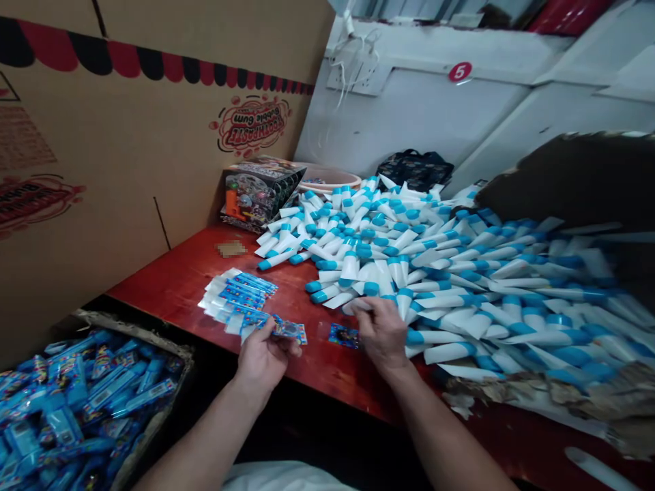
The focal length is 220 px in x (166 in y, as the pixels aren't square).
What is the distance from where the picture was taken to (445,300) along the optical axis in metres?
0.48

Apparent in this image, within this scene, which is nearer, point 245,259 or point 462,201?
point 245,259

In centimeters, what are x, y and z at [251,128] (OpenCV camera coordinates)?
(-18.5, -38.3, 50.5)

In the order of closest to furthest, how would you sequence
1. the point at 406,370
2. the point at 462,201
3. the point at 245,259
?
the point at 406,370 → the point at 245,259 → the point at 462,201

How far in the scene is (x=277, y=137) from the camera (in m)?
0.68

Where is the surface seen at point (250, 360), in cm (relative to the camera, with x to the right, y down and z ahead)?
(-10.3, 20.6, 27.3)

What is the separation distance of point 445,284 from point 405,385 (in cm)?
30.2

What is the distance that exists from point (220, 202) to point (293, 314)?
43.0 cm

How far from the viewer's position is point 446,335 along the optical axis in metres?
0.44

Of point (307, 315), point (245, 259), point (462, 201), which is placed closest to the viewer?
point (307, 315)

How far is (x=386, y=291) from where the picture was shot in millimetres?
469

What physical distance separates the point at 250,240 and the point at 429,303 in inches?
17.08

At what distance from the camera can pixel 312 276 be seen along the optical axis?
527mm

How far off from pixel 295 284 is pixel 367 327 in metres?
0.20

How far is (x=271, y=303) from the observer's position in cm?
42.9

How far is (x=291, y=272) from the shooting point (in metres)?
0.51

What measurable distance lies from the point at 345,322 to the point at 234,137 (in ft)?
1.91

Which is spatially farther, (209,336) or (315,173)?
(315,173)

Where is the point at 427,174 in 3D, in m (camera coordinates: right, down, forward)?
(0.312, -0.306, 0.799)

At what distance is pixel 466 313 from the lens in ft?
1.60

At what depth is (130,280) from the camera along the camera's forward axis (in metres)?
0.36

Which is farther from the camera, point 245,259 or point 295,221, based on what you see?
point 295,221

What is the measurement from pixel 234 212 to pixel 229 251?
0.529 ft
